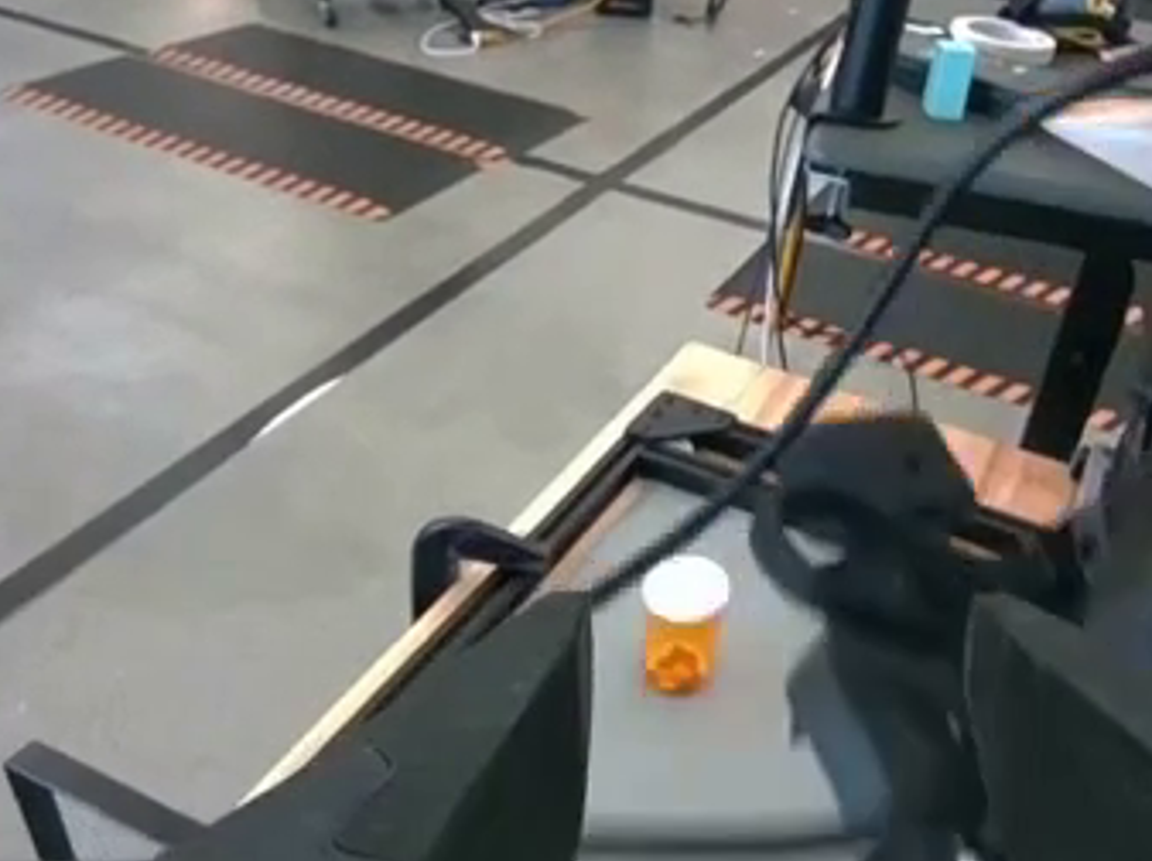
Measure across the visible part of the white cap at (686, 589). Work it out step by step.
Real span ≈ 4.7 cm
Opposite edges: (640, 589), (729, 589)
Apparent span = 729 − 640 = 89 px
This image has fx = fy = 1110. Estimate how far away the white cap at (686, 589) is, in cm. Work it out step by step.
Distance = focal length × real span / apparent span = 1110 × 4.7 / 89 = 58.6 cm
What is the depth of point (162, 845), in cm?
31.6
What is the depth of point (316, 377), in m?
2.229
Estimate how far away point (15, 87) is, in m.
3.233
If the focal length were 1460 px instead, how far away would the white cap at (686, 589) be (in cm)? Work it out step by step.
Distance = focal length × real span / apparent span = 1460 × 4.7 / 89 = 77.1 cm
